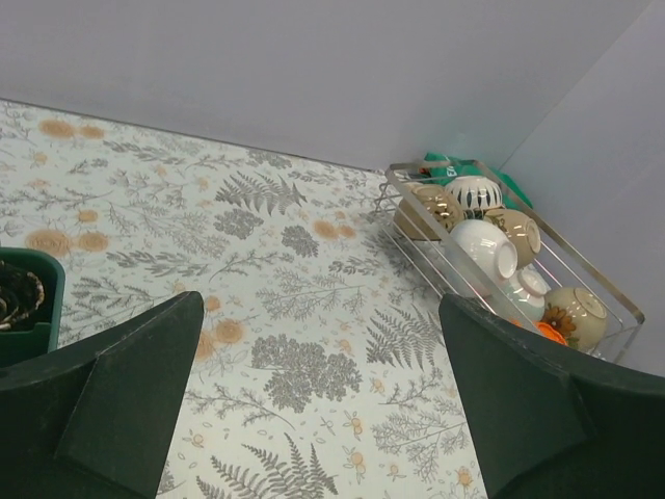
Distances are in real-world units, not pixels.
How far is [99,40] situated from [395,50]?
44.4 cm

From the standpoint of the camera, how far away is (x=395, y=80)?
2.367ft

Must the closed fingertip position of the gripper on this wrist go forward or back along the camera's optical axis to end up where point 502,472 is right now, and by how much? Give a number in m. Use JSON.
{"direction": "back", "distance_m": 0.050}

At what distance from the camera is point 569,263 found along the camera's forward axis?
83.0 cm

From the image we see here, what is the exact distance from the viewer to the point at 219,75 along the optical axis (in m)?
0.617

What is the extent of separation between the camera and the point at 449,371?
0.537 metres

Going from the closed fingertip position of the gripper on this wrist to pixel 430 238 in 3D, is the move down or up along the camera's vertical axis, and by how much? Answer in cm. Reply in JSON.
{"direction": "up", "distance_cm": 3.9}

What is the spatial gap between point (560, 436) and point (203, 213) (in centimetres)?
51.4

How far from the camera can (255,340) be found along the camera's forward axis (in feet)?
1.449

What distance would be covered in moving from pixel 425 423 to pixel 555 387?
16.91 inches

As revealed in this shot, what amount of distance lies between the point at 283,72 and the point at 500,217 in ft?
1.395

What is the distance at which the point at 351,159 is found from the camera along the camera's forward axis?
83.1cm

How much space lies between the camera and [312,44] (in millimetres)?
626

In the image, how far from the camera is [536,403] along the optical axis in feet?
0.274

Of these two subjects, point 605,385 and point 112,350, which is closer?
point 605,385

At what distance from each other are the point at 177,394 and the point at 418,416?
1.315ft

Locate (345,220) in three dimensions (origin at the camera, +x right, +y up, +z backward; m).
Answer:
(0.035, 0.053, -0.669)

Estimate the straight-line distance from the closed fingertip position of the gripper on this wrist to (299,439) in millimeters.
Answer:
289

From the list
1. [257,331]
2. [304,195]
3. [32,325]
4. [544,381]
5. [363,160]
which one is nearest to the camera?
[544,381]

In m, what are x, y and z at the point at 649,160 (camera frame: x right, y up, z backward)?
(0.589, 0.168, -0.728)

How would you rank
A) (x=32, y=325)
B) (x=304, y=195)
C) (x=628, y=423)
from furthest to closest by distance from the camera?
(x=304, y=195)
(x=32, y=325)
(x=628, y=423)

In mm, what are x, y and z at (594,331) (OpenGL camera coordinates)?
(419, -120, -623)

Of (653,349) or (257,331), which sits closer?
(257,331)

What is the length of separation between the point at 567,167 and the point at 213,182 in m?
0.728

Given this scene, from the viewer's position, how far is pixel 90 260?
1.380 ft

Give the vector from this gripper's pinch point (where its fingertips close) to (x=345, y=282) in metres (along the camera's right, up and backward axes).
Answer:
(0.031, -0.022, -0.418)

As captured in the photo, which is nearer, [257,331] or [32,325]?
[32,325]
